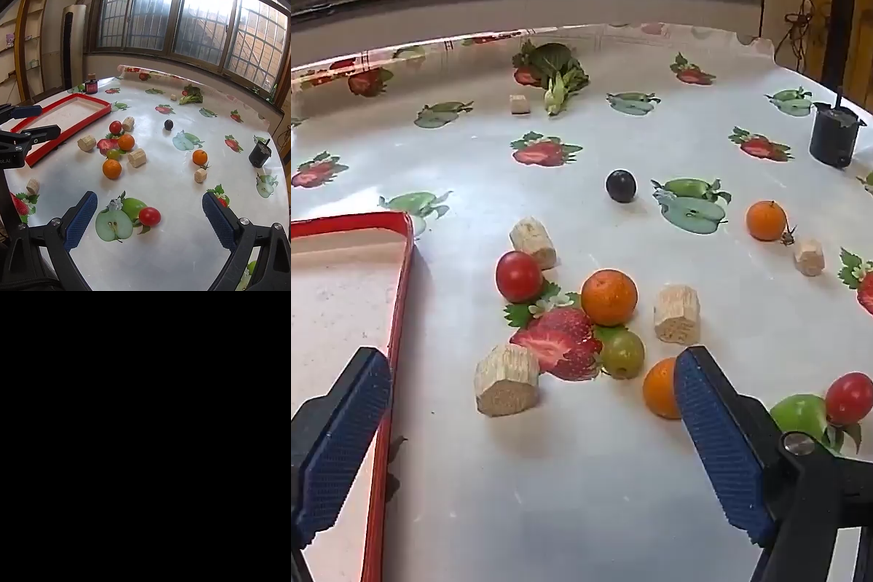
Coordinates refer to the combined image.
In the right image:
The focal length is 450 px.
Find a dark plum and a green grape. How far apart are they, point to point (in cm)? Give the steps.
Dark plum: at (621, 186), depth ≈ 38.9 cm
Green grape: at (623, 353), depth ≈ 24.2 cm
Gap in the image plane ≈ 11.2 cm
Depth gap = 38.9 - 24.2 = 14.7 cm
Distance = √(gap in the image plane² + depth gap²) = √(11.2² + 14.7²) = 18.5 cm
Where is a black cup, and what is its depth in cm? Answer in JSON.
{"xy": [834, 135], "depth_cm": 42.5}
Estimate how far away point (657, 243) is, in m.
0.350
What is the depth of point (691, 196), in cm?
40.5
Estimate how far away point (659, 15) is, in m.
1.294
